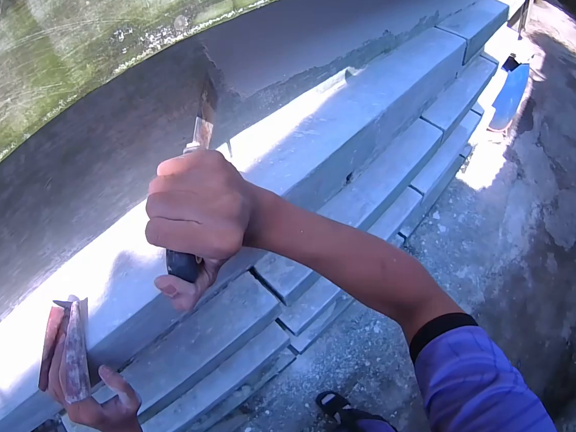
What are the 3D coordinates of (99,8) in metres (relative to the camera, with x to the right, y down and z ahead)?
(-0.087, -0.097, 0.104)

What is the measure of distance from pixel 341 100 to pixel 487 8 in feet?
2.499

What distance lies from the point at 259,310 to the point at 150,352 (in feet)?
0.733

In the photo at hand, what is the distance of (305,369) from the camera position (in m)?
1.369

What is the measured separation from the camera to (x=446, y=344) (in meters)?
0.248

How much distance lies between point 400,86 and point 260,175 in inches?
10.50

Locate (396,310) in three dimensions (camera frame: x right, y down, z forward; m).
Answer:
(0.118, 0.102, 0.313)

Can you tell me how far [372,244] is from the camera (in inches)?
11.94

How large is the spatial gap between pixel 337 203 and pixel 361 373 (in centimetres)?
108.1

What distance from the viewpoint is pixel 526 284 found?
1.419m

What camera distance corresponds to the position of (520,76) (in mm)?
1587

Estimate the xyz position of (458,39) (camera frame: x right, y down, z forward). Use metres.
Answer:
(0.376, -0.371, 0.523)

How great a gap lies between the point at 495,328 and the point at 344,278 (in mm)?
1634

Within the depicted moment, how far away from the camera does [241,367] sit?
71.8 cm

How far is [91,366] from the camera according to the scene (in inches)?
9.51

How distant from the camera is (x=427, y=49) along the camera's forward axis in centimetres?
50.0

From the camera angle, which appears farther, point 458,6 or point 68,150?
point 458,6

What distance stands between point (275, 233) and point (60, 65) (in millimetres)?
210

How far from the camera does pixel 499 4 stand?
706 millimetres
